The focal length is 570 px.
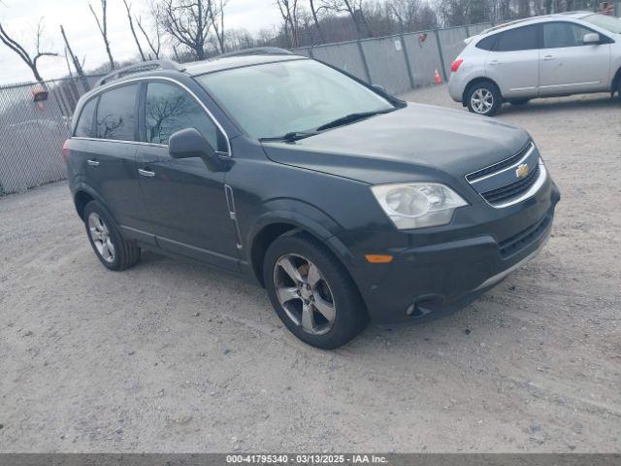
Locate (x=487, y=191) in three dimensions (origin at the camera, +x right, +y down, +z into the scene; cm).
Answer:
(100, -23, 323)

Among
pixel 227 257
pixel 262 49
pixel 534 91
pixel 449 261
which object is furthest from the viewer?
pixel 534 91

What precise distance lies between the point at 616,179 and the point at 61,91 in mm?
11817

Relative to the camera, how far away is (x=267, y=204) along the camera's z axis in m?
3.59

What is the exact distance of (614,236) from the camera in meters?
4.59

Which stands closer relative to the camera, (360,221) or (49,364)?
(360,221)

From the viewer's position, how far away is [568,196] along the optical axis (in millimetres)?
5711

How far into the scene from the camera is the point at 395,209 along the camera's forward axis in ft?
10.2

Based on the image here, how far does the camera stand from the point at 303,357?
371 centimetres

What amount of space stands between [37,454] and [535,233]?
3.19 meters

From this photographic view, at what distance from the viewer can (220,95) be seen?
4.12 meters

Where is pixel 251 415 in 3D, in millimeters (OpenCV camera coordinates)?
(-332, 1028, 3225)

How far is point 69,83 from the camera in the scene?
13.5 meters

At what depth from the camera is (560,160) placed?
7.14 meters

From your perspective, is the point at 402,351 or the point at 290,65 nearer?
the point at 402,351

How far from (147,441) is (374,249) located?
1643mm

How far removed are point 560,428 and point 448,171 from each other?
1.42 meters

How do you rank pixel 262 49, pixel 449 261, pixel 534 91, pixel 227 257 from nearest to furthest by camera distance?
pixel 449 261
pixel 227 257
pixel 262 49
pixel 534 91

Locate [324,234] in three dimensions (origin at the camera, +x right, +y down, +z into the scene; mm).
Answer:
(81, 8, 3277)

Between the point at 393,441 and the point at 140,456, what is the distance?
1.35m

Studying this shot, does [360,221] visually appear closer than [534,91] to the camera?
Yes

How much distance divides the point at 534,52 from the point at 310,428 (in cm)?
930

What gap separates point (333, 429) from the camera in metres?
2.99
